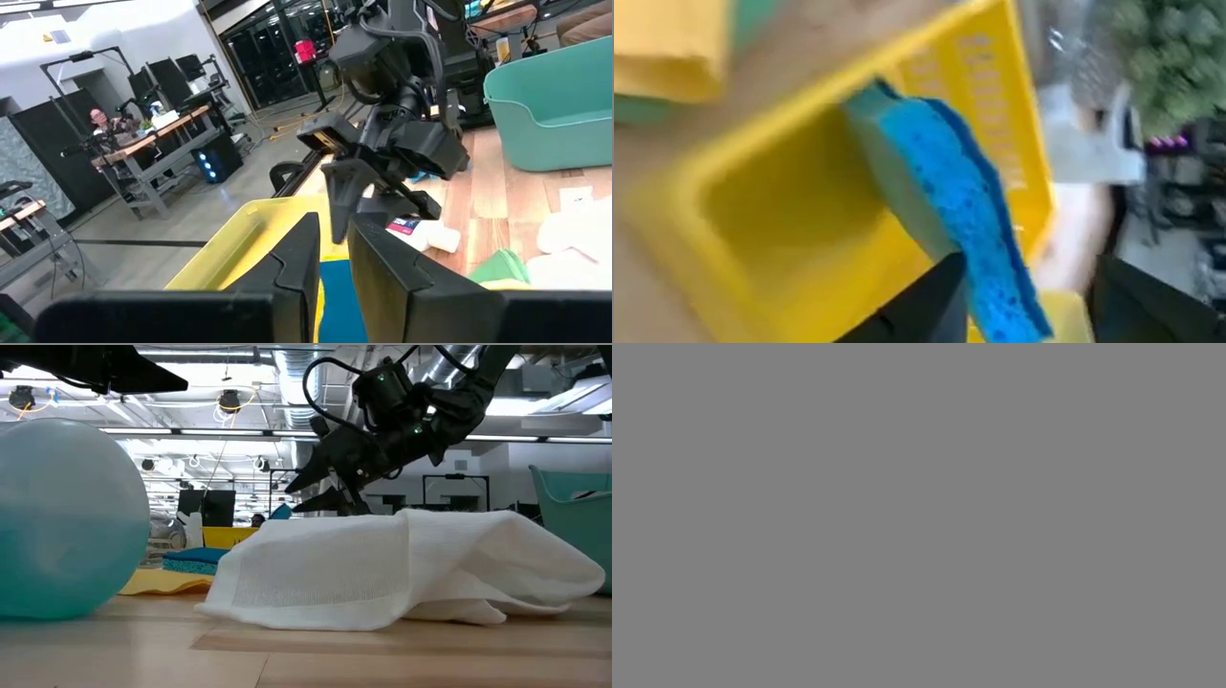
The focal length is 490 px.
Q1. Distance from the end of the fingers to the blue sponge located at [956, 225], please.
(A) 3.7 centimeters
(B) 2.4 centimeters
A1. B

